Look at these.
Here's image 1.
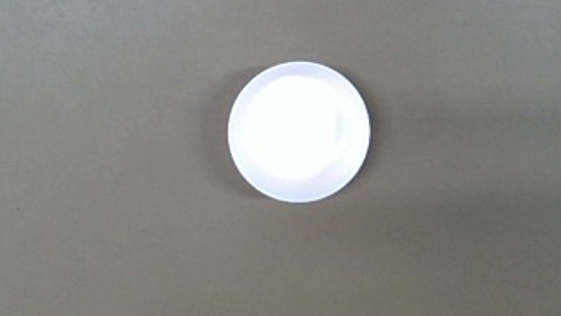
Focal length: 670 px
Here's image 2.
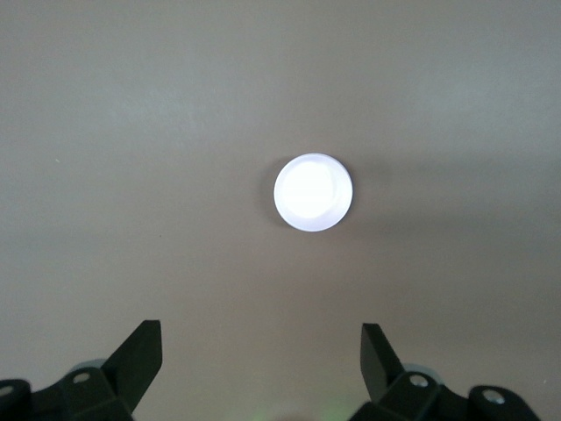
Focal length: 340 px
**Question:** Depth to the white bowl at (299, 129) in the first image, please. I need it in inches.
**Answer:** Roughly 23.6 inches from the viewpoint.

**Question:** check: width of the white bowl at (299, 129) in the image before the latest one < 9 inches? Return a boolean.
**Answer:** True

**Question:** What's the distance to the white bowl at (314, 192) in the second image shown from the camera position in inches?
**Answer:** Close to 22.1 inches.

